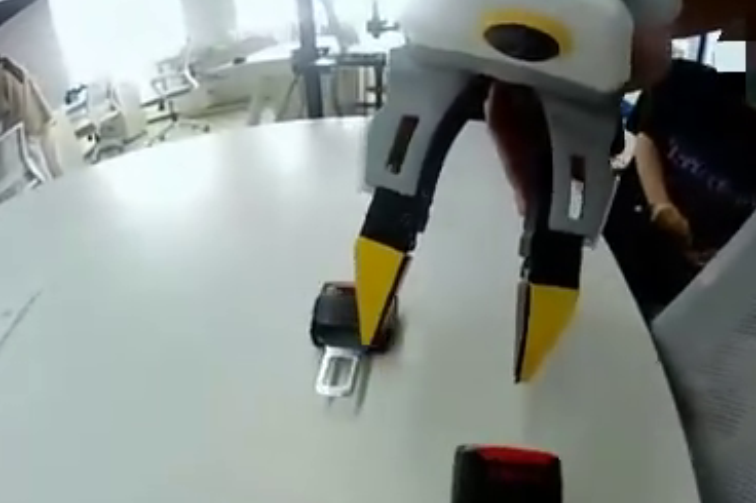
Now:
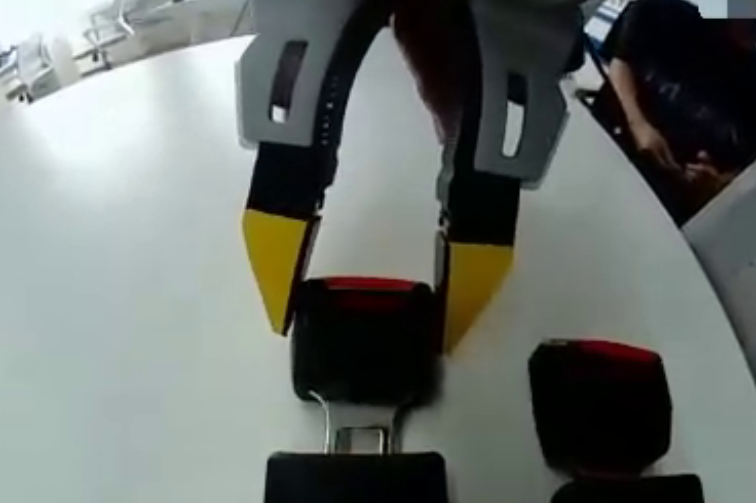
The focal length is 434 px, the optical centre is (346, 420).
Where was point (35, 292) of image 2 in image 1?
[101, 349]
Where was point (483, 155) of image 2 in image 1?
moved
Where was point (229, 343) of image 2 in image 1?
[237, 419]
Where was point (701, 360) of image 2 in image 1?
[642, 460]
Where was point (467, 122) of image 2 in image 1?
moved
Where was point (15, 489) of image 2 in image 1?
[69, 498]
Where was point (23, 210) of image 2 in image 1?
[96, 270]
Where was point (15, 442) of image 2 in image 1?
[74, 464]
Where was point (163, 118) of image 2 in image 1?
[219, 202]
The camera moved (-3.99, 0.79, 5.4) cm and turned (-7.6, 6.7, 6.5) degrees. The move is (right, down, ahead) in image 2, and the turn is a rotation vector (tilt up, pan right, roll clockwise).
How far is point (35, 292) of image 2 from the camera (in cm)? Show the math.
Match in image 1: (101, 349)
Lens distortion: too large to triangulate
Depth ≈ 18.5 cm
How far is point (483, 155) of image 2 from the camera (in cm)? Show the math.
Match in image 1: it moved, so can't triangulate
Depth ≈ 10.9 cm
